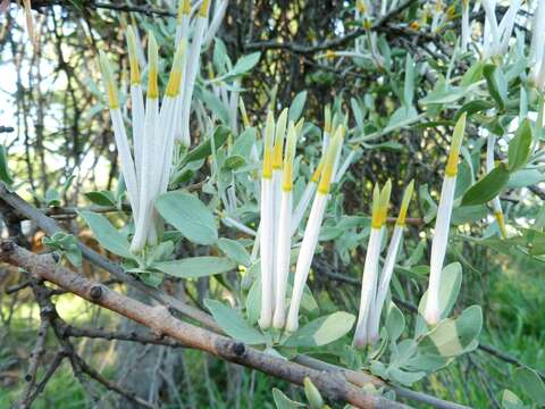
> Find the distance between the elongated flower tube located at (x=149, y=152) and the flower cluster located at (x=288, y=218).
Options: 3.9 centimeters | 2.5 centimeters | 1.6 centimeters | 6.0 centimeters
3.9 centimeters
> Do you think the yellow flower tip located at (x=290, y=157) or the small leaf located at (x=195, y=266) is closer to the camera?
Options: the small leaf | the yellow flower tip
the yellow flower tip
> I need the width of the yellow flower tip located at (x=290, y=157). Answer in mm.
2 millimeters
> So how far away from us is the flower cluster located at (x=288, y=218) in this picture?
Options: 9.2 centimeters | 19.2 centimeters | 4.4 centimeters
19.2 centimeters
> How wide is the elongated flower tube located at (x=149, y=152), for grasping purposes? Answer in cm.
0.4 centimeters
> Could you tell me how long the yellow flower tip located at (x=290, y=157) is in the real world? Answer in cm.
1.4 centimeters
